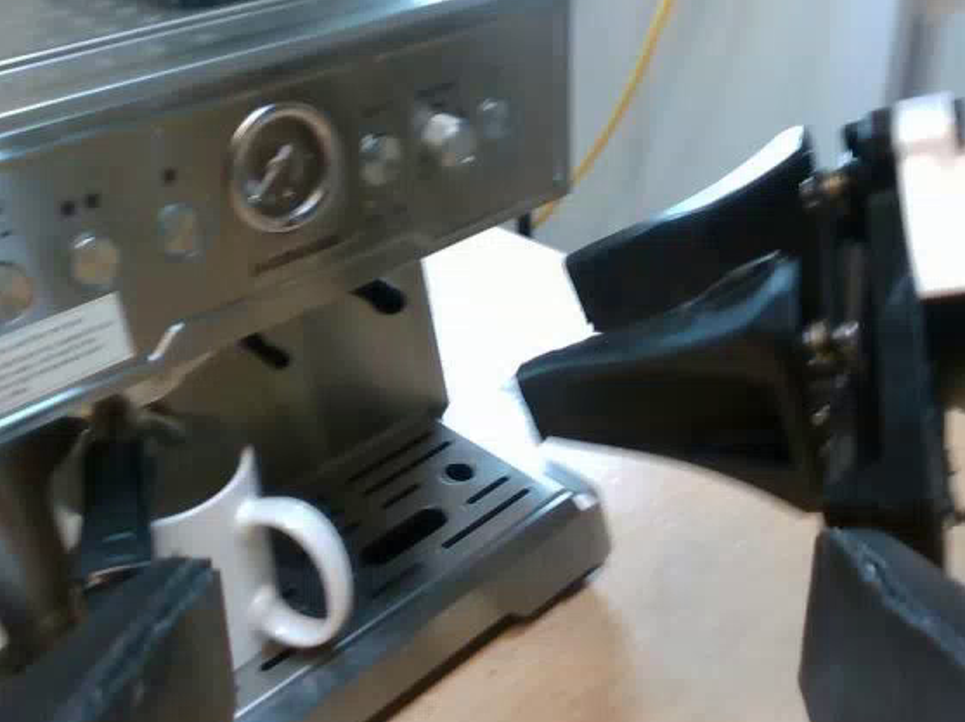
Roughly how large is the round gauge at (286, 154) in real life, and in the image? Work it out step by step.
Physical span ≈ 4.4 cm
Edge pixels: (286, 104), (286, 231)
Span in pixels = 231 − 104 = 127 px
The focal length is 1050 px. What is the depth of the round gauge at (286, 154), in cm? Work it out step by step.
Distance = focal length × physical span / span in pixels = 1050 × 4.4 / 127 = 36.4 cm
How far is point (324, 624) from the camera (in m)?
0.46
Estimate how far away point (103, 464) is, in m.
0.36
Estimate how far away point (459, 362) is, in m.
0.78
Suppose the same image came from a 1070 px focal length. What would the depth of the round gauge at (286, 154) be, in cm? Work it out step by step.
Distance = focal length × physical span / span in pixels = 1070 × 4.4 / 127 = 37.1 cm
